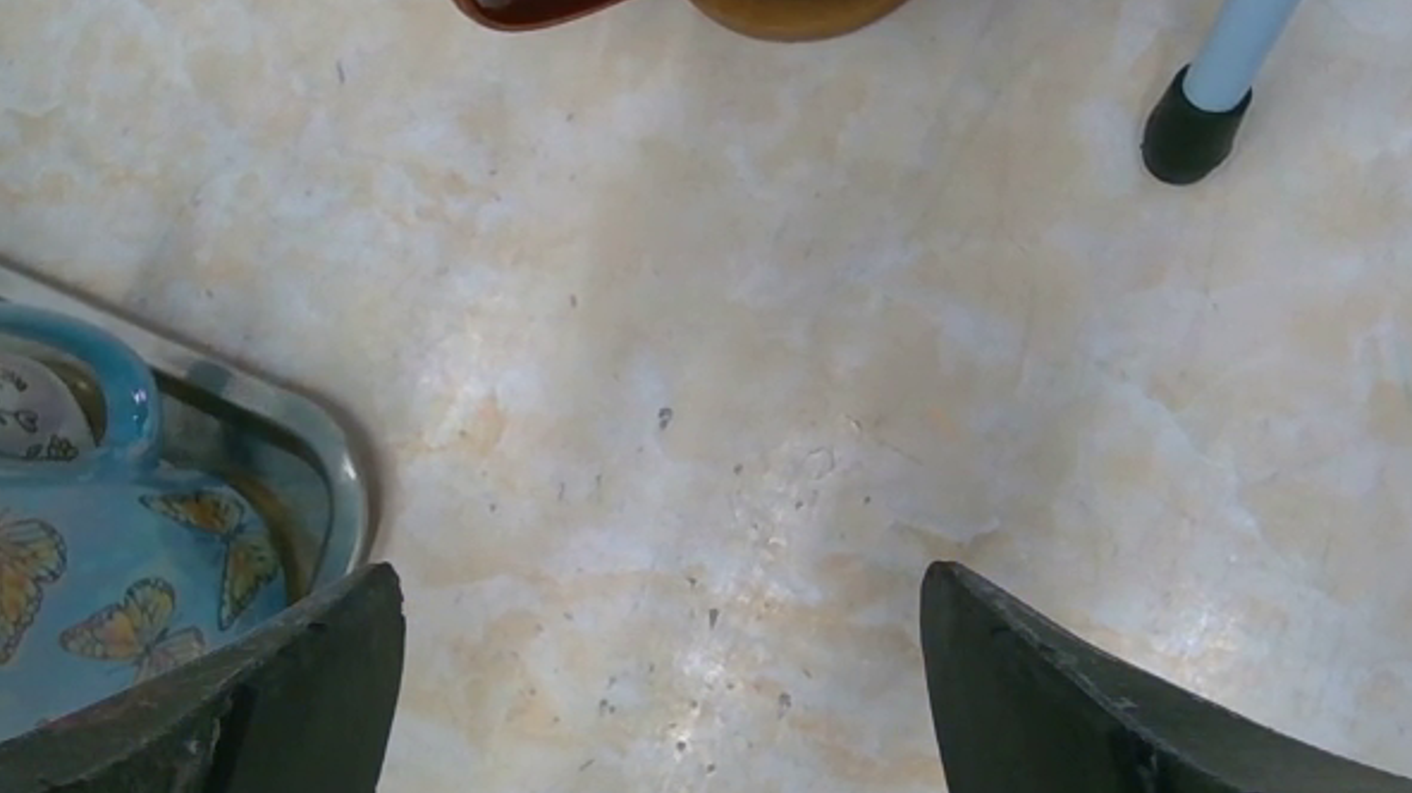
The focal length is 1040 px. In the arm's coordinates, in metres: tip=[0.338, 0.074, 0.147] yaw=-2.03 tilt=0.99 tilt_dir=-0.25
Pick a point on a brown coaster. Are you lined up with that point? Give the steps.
Brown coaster: pixel (796, 17)
Going straight down, the gripper lands at: (819, 565)
Offset right in the picture: about -0.002 m
Offset up in the picture: about 0.143 m
Picture right, in the arm's axes = (cos(yaw), sin(yaw)) = (cos(-2.03), sin(-2.03)) = (-0.443, -0.896)
Picture up, in the arm's axes = (-sin(yaw), cos(yaw)) = (0.896, -0.443)
Move = offset right * picture right + offset up * picture up = -0.002 * (-0.443, -0.896) + 0.143 * (0.896, -0.443) = (0.129, -0.062) m
Target = tip + move = (0.338, 0.074) + (0.129, -0.062) = (0.467, 0.012) m
Distance to move = sqrt(0.129^2 + (-0.062)^2) = 0.143 m
Lined up (within 0.02 m)? 0.143 >= 0.02, so no
